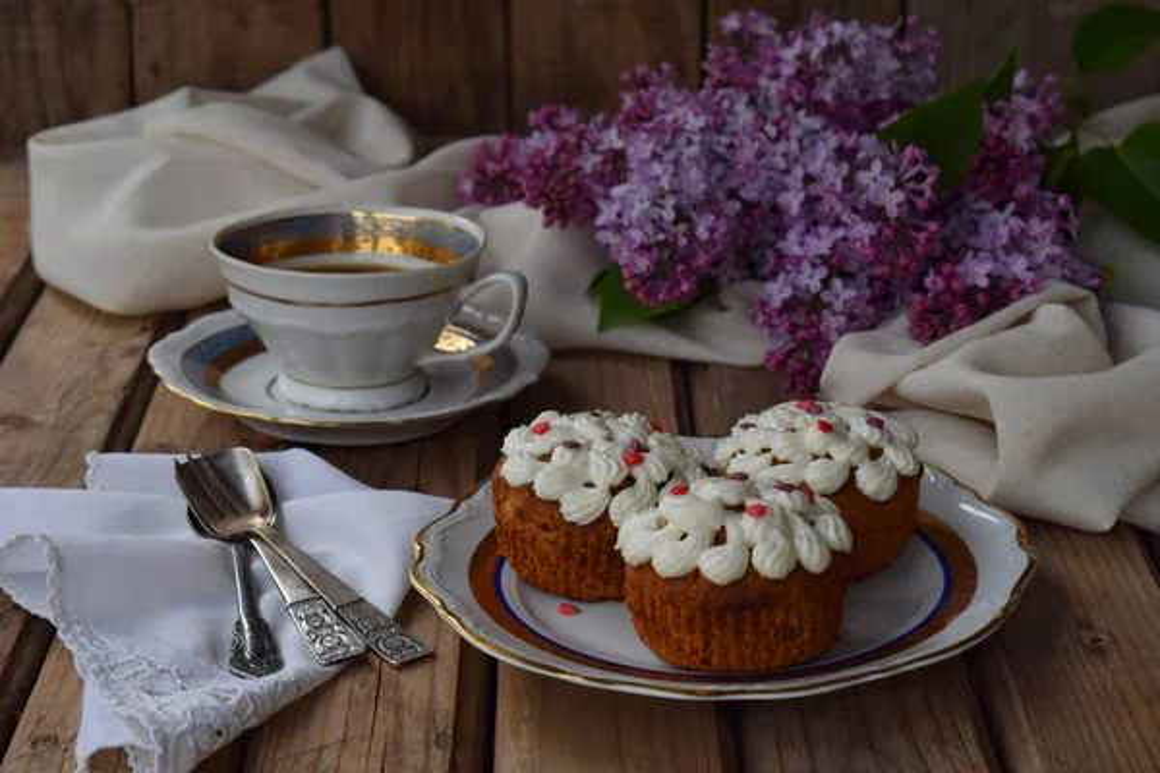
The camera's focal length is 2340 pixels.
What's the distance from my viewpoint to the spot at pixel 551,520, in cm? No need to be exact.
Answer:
74 cm
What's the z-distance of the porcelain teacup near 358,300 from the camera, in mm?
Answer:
860 mm
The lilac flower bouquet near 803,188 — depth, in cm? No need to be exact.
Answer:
93 cm
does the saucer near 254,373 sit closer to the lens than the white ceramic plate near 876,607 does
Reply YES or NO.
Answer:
NO
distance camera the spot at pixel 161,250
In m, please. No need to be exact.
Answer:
1.02 m
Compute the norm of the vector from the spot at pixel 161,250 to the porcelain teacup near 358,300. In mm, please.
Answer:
188 mm
